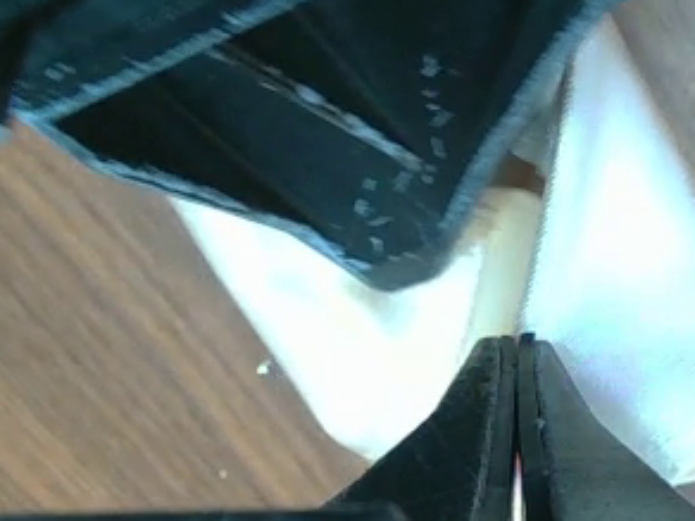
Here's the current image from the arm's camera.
pixel 341,17 observed depth: 112 millimetres
spatial distance pixel 636,110 to pixel 341,191: 51 millimetres
viewer distance to pixel 655,167: 144 millimetres
pixel 101,310 distance to camera: 207 millimetres
depth of pixel 86,298: 207 millimetres
pixel 229,486 camera depth: 219 millimetres
pixel 341,191 depth (from camera): 140 millimetres
distance between pixel 229,486 and pixel 86,298: 52 millimetres
